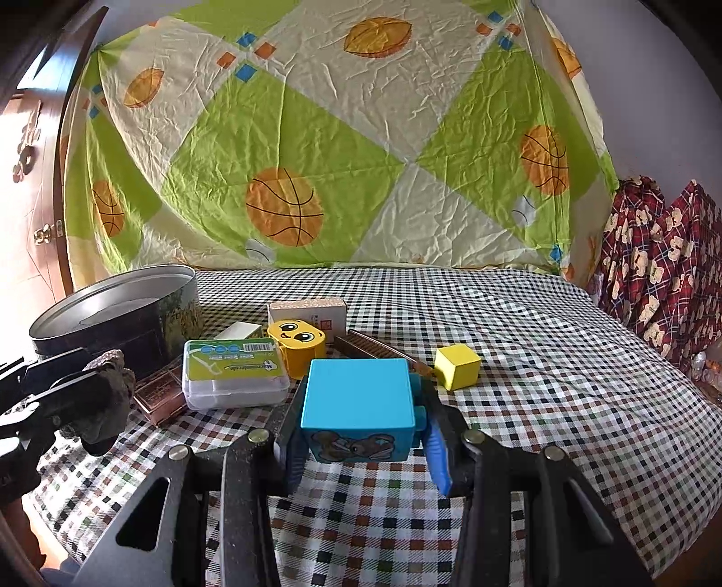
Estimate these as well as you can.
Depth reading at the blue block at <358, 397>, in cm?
9.2

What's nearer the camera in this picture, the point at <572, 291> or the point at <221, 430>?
point at <221, 430>

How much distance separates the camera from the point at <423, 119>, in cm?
42.1

